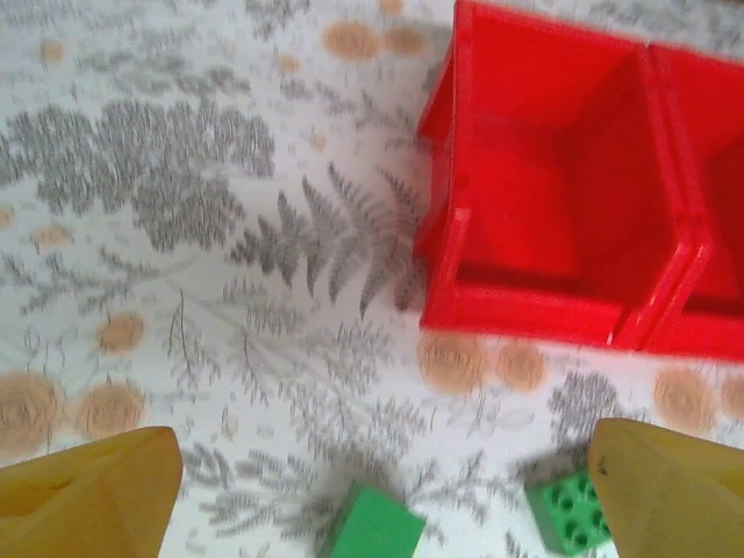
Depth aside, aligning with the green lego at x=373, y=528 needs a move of 0.3 centimeters to the left and 10.5 centimeters down.
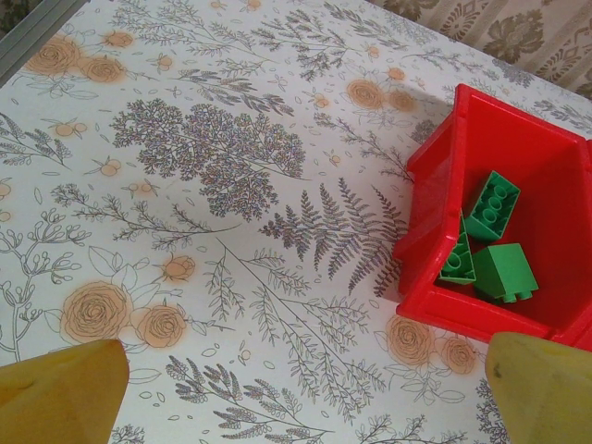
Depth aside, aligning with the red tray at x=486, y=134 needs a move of 15.6 centimeters to the right and 0.6 centimeters up.
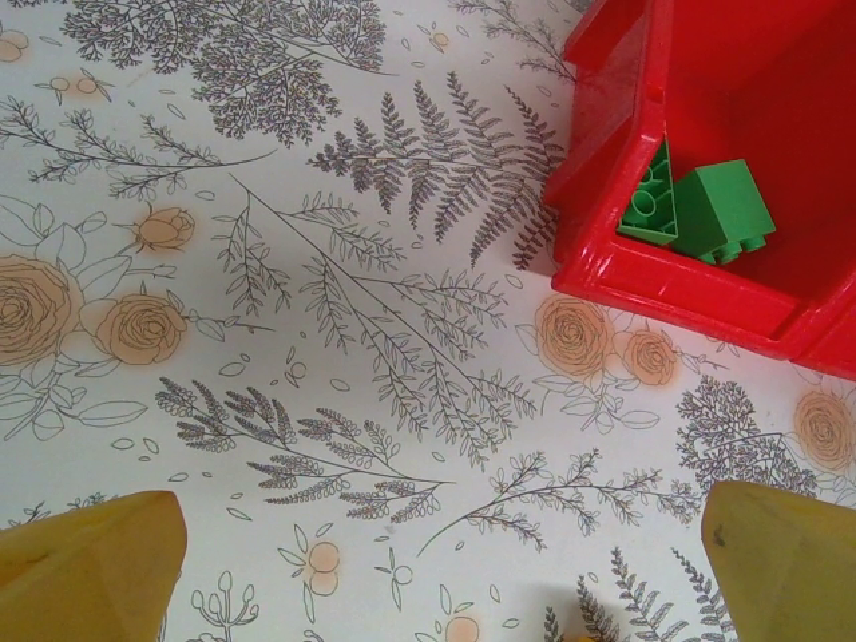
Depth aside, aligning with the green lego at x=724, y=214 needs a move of 13.1 centimeters to the right and 1.3 centimeters up.
